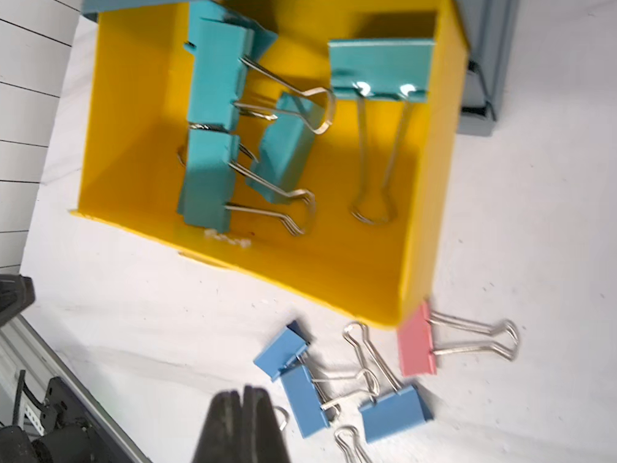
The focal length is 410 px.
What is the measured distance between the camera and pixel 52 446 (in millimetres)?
467

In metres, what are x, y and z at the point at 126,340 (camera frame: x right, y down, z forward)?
(-0.227, 0.124, 0.496)

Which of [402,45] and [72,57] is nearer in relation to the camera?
[402,45]

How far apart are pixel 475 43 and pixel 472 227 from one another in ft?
0.600

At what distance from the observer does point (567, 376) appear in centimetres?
31.0

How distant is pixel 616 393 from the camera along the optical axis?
300mm

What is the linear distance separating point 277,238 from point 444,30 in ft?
0.408

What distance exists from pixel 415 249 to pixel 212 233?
0.355 feet

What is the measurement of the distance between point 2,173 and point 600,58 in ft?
2.364

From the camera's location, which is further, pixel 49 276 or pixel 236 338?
pixel 49 276

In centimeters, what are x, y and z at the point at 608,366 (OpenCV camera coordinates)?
(18.1, 7.4, 30.1)

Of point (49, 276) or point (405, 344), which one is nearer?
point (405, 344)

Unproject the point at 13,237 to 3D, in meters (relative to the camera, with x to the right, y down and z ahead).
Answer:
(-0.487, 0.010, 0.615)

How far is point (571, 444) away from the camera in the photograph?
0.311m

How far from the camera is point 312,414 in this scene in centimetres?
37.4

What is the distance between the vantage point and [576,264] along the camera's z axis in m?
0.306

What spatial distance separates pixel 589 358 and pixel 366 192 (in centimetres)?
20.1

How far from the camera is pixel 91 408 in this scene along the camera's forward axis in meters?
0.515

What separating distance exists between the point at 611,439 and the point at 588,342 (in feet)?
0.174

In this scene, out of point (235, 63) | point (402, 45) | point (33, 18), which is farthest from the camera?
point (33, 18)

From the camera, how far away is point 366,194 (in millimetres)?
203

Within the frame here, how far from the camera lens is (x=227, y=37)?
0.651 ft

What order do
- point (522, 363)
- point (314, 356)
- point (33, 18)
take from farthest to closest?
point (33, 18) → point (314, 356) → point (522, 363)
